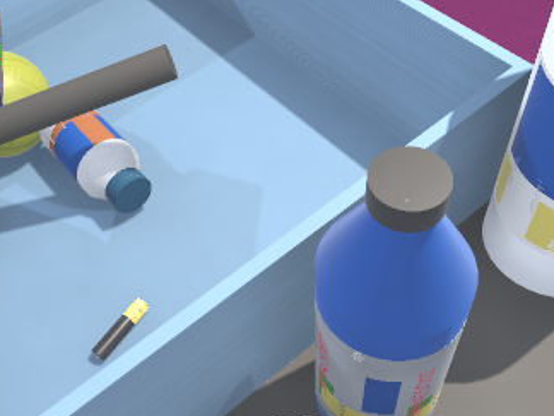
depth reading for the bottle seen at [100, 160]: 18 in
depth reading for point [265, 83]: 22 in
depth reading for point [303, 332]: 16 in
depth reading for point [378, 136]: 21 in
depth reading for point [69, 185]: 20 in
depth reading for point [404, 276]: 10 in
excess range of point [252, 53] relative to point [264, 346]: 8 in
